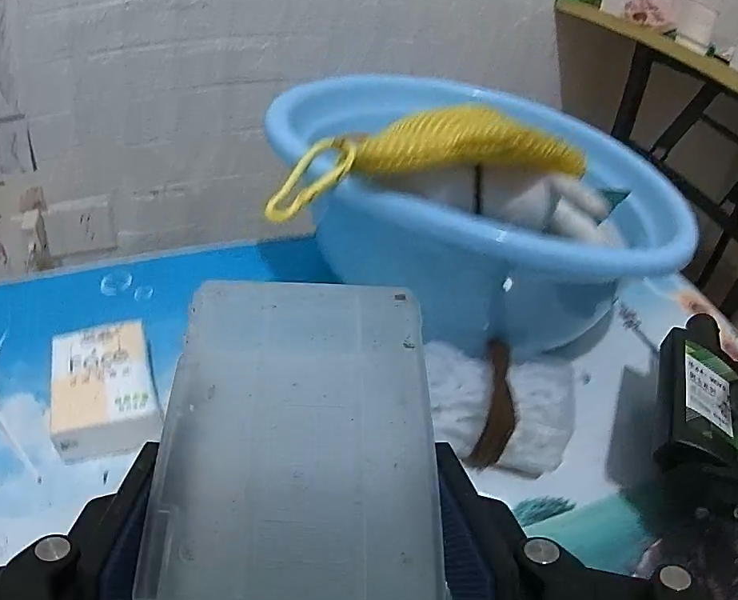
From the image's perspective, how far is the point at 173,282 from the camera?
27.7 centimetres

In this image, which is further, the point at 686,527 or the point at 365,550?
the point at 686,527

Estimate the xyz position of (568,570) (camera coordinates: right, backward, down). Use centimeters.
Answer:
(3.6, -6.9, 4.5)

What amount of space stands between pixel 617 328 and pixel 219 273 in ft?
0.87

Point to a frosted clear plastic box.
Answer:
(291,510)

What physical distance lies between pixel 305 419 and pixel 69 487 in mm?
133

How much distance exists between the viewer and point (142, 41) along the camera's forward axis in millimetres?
559

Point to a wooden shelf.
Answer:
(728,76)

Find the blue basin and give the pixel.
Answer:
[483, 254]

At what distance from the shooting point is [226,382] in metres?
0.11

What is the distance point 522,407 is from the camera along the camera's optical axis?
0.646ft

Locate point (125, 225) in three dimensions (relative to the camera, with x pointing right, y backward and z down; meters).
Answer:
(-0.395, -0.727, -0.128)

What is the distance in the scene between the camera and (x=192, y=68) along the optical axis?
2.021ft

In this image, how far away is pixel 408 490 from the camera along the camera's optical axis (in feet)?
0.32

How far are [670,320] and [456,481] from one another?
0.31 meters

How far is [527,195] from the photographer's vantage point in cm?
17.4

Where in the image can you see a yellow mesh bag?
[475,142]

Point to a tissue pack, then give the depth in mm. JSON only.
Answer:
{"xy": [103, 390], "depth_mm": 180}

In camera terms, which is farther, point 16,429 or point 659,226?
point 659,226

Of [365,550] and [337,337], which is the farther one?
[337,337]

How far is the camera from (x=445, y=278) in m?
0.21

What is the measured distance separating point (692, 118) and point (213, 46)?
860 mm
